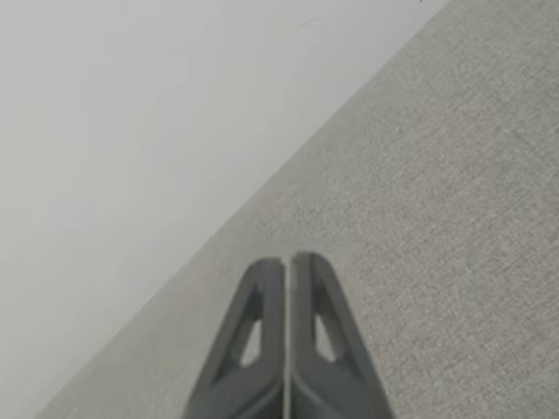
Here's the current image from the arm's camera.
Q1. distance camera point (336, 173)
[A] 21 centimeters
[B] 40 centimeters
[C] 11 centimeters
[D] 6 centimeters
A1. [B] 40 centimeters

Q2. distance camera point (128, 93)
[A] 35 centimeters
[B] 19 centimeters
[C] 64 centimeters
[D] 120 centimeters
A2. [C] 64 centimeters

Q3. distance camera point (88, 282)
[A] 72 centimeters
[B] 43 centimeters
A3. [A] 72 centimeters

Q4. distance camera point (437, 303)
[A] 125 centimeters
[B] 26 centimeters
[C] 274 centimeters
[D] 57 centimeters
A4. [B] 26 centimeters

Q5. distance camera point (543, 221)
[A] 24 centimeters
[B] 12 centimeters
A5. [A] 24 centimeters

Q6. distance camera point (529, 219)
[A] 25 centimeters
[B] 40 centimeters
A6. [A] 25 centimeters

Q7. Point (529, 110) is how far from the camera?
[A] 29 centimeters
[B] 60 centimeters
A7. [A] 29 centimeters

Q8. What distance separates point (543, 221) from point (529, 110)?
[A] 11 centimeters
[B] 7 centimeters
[C] 18 centimeters
[D] 29 centimeters
A8. [B] 7 centimeters

